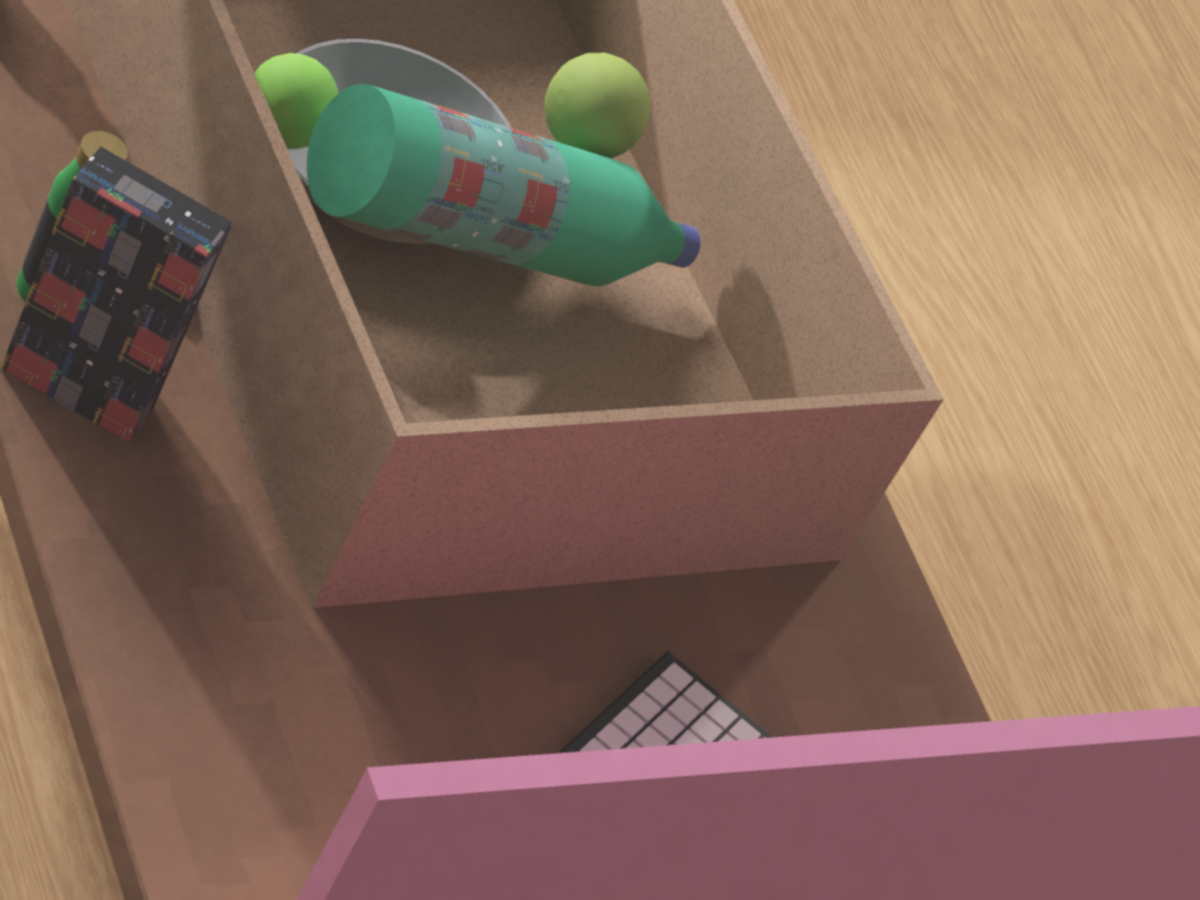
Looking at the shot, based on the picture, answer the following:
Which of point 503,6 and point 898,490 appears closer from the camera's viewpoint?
point 503,6

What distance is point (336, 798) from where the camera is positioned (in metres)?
2.432

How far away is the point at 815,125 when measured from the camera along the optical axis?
4.119 metres

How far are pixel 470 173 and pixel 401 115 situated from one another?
0.065 m

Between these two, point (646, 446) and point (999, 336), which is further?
point (999, 336)

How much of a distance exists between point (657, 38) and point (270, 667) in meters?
0.632

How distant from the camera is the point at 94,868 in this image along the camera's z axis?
318.7 cm

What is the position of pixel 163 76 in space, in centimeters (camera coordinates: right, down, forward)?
(-29.2, -24.9, 267.3)

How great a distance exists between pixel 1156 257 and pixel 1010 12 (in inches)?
14.13

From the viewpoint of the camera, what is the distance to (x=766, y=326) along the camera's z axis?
9.090 ft

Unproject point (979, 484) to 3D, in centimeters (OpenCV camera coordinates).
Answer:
(36.6, 3.3, 385.4)

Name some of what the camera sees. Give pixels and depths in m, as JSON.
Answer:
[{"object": "bottle", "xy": [488, 189], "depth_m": 2.625}]

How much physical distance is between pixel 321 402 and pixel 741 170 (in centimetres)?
43.1

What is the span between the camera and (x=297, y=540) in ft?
8.325

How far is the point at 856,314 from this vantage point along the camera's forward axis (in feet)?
8.768

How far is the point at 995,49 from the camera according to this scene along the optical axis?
431.2cm

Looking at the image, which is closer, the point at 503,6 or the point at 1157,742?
the point at 1157,742

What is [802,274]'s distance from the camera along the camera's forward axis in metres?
2.727
